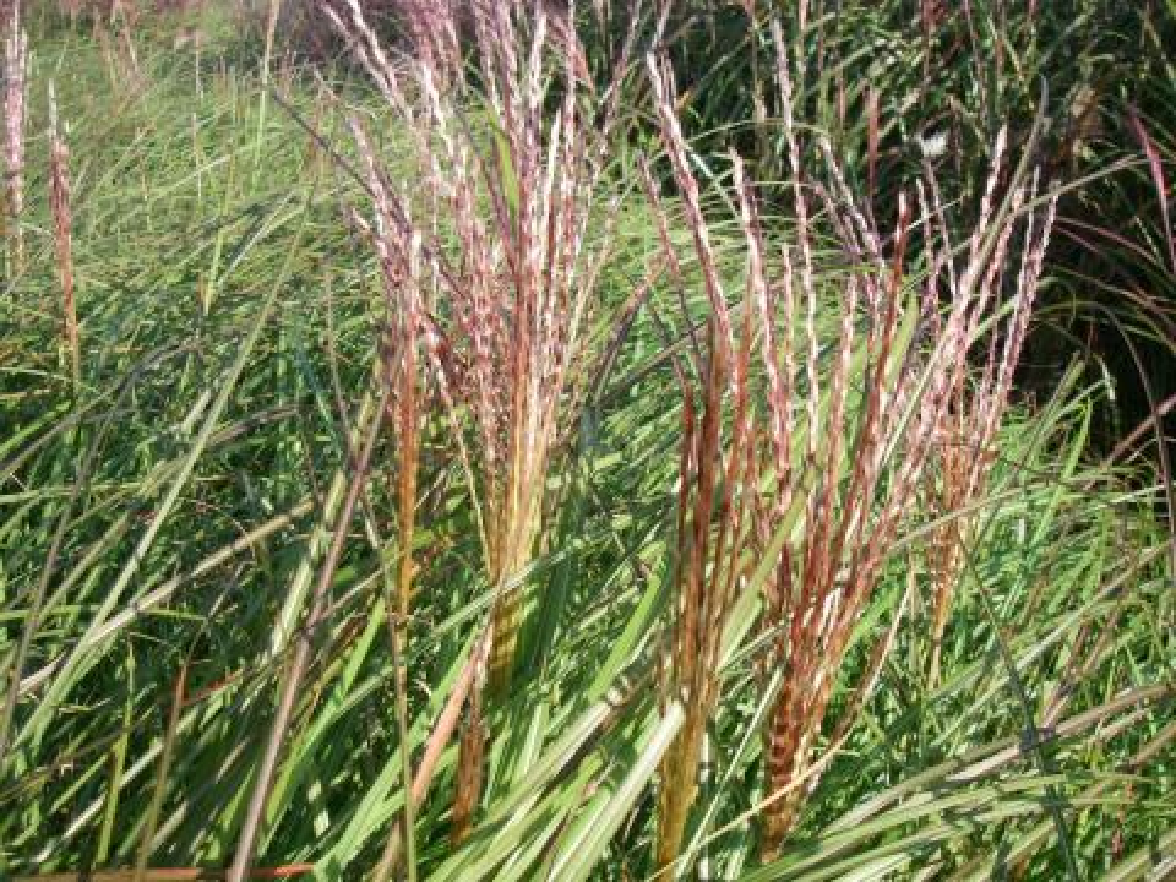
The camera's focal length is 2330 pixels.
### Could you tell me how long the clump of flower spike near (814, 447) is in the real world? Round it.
I'd say 36 centimeters.

